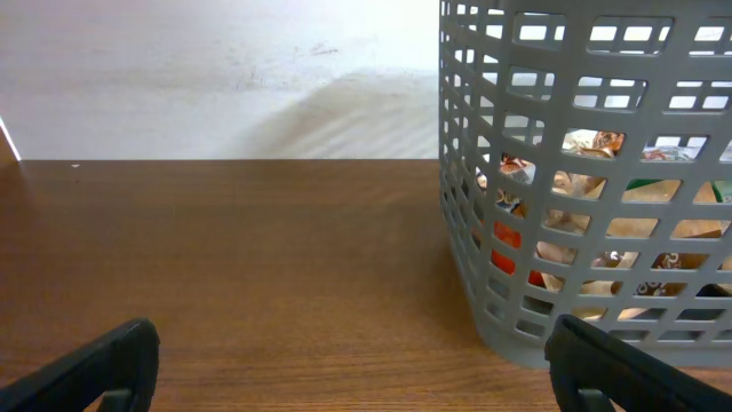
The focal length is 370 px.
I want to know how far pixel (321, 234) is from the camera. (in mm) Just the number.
438
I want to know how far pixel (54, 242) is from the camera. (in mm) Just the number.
421
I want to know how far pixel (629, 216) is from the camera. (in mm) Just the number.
187
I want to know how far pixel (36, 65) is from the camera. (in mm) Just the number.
555
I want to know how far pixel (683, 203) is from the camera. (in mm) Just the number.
179
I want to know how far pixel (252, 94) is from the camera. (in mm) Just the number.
581
